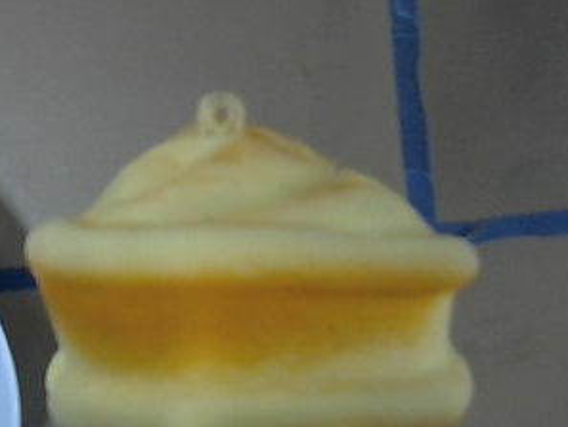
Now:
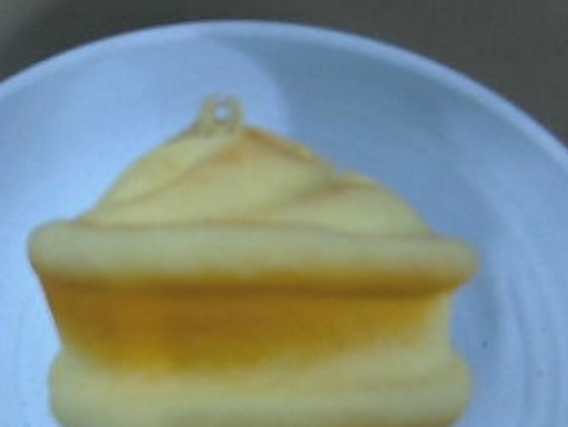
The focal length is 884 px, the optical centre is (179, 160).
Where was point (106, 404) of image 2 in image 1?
moved
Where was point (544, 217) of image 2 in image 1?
out of view
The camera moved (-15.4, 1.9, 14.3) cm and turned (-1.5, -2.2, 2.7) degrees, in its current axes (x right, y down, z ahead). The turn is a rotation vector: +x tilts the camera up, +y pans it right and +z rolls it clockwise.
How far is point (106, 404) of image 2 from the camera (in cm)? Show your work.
Match in image 1: it moved, so can't triangulate
Depth ≈ 10.8 cm
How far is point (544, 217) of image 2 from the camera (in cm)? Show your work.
Match in image 1: out of view, so can't triangulate
Depth ≈ 19.4 cm
